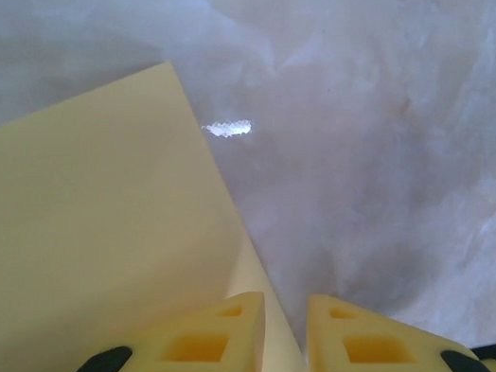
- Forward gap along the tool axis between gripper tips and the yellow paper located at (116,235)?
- 13 mm.
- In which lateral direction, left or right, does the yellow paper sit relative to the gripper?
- Left.
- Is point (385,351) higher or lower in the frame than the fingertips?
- Lower.
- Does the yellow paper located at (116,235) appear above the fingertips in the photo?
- Yes.
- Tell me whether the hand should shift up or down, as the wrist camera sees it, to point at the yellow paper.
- Up.
